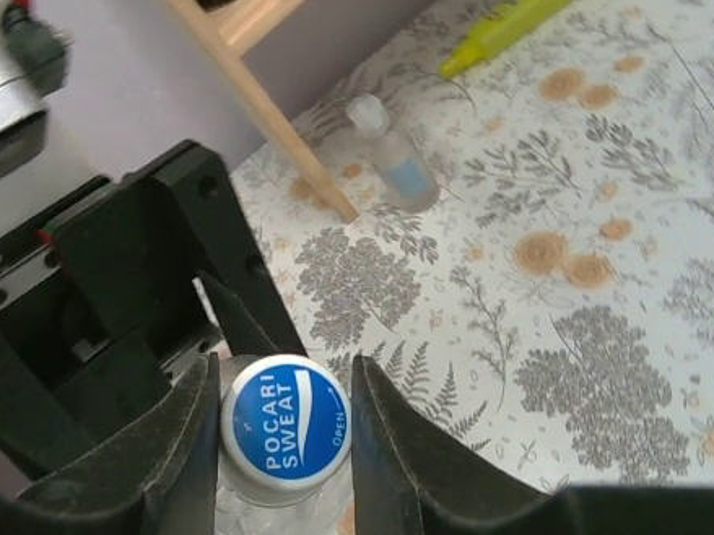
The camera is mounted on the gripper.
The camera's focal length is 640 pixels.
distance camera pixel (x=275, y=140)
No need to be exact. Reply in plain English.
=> Approximately 557 mm.
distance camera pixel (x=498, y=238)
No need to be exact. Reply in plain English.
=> Approximately 529 mm.
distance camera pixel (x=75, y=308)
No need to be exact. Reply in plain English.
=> Approximately 211 mm.
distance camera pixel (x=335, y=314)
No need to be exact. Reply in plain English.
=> Approximately 566 mm.
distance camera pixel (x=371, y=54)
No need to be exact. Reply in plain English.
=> Approximately 775 mm.
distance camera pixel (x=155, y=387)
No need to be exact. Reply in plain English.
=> Approximately 233 mm.
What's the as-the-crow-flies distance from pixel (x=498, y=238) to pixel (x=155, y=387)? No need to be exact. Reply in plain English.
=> ~358 mm
